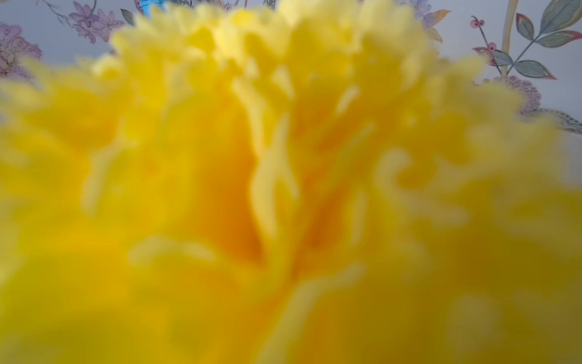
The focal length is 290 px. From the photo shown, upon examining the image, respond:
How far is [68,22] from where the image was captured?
1.860 ft

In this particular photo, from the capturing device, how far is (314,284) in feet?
0.191

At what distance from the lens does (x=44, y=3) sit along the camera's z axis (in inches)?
20.80

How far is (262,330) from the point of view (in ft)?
0.192

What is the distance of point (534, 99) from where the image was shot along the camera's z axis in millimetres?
475

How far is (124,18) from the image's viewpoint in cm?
63.7

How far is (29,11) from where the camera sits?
0.517 meters

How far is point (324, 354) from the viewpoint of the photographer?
0.183 ft

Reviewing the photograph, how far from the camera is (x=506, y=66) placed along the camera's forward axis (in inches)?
18.22
